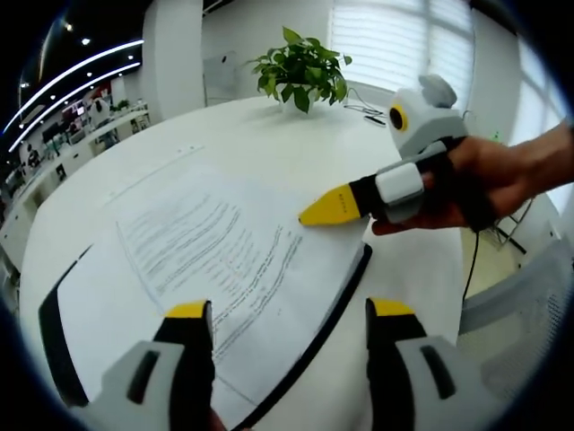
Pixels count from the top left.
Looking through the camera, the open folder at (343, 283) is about 17 cm away.
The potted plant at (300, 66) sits 53 cm from the camera.
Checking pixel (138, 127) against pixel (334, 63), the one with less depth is pixel (334, 63).
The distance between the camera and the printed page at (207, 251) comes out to 18 cm.
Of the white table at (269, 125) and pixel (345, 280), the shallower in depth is pixel (345, 280).
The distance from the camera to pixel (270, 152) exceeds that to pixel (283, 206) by 14 cm.
